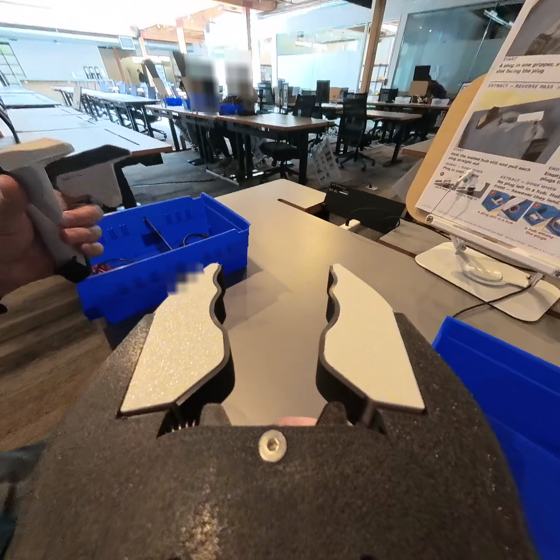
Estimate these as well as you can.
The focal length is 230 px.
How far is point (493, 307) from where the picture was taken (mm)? Close to 428 millimeters.
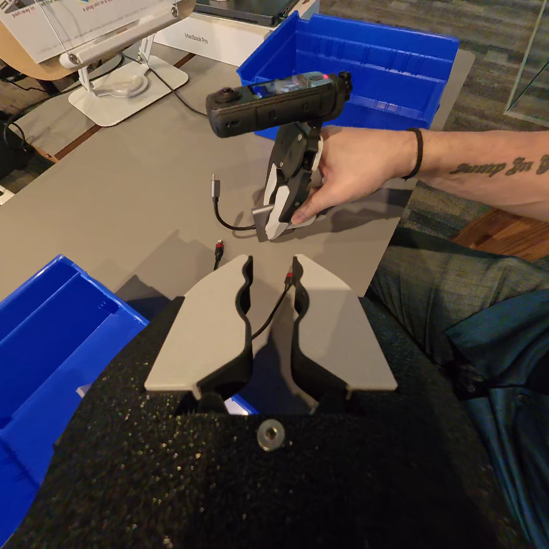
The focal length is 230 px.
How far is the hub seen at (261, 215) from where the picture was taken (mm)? Close to 303 millimeters.
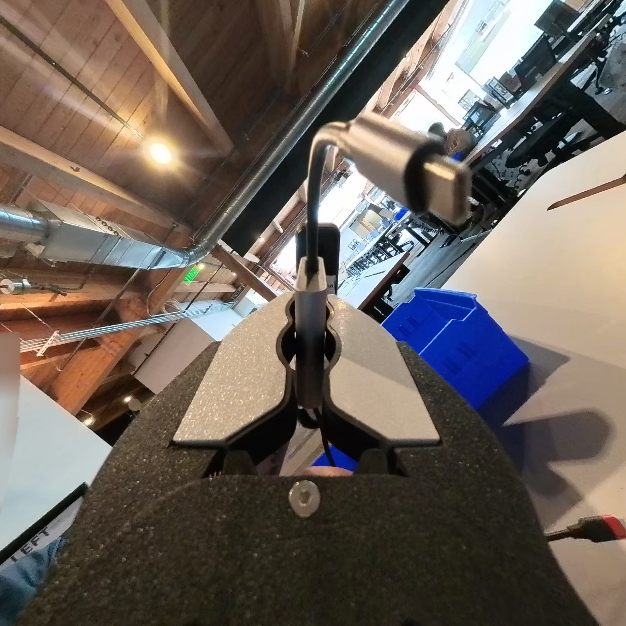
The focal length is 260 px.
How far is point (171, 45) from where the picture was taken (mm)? Close to 1977 millimeters.
